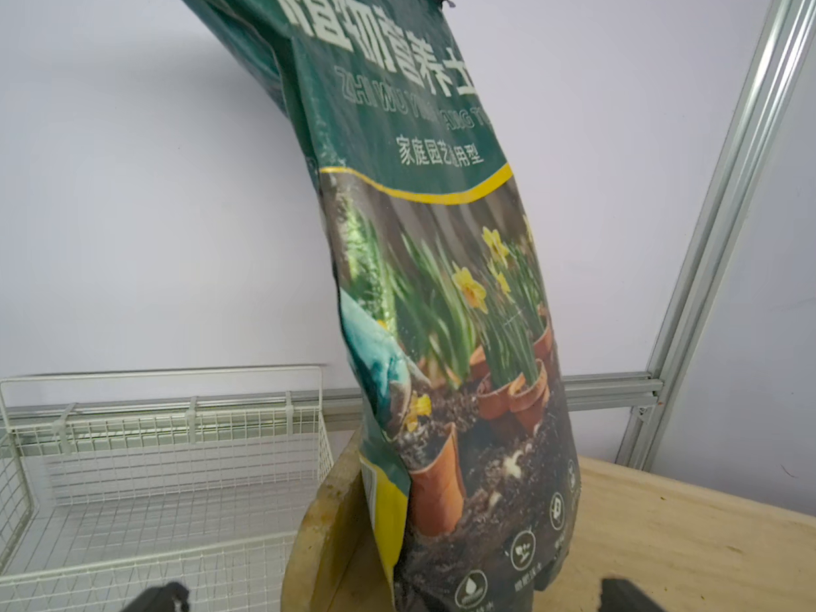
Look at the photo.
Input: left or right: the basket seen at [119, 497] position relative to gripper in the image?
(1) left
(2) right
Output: 1
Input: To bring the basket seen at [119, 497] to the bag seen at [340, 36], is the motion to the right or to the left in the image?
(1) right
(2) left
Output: 1
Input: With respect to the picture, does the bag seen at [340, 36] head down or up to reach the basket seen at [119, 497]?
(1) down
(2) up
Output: 1
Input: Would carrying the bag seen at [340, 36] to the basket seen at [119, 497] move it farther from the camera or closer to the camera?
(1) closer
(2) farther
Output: 2
